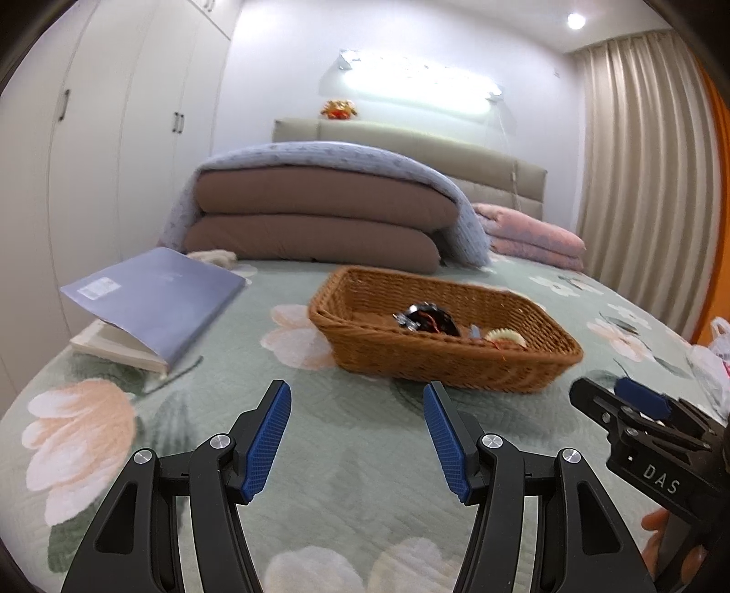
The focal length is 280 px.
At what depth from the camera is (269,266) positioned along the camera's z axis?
22.47 inches

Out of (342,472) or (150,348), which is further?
(150,348)

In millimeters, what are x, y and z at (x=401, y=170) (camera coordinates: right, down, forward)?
(96, -327, 588)

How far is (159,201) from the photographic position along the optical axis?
114.1 centimetres

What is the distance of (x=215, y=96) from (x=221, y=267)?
186.6 cm

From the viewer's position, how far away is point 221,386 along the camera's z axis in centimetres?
22.9

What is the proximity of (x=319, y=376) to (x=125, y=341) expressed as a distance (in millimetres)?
230

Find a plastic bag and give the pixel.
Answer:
(707, 355)

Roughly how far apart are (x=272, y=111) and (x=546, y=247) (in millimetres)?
1874

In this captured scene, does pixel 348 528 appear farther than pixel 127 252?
No

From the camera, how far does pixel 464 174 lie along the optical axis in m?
1.551

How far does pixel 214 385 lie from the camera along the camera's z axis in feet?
0.748

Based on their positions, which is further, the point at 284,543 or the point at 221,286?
the point at 221,286

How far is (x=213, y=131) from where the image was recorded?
150.4 centimetres

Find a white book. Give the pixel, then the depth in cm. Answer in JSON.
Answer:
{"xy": [151, 297], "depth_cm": 27.9}

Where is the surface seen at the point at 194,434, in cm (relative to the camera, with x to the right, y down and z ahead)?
(-12.6, 9.3, 17.4)

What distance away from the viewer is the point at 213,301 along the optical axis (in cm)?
35.4

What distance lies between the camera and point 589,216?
156.9 centimetres

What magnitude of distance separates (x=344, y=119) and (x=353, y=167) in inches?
50.10
